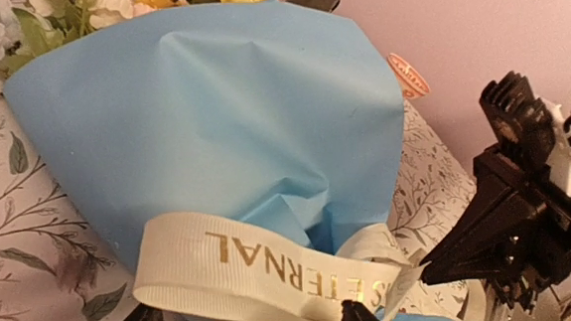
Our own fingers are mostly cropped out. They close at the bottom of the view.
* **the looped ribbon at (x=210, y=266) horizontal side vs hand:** Left.
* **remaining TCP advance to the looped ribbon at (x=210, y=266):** 0.006m.
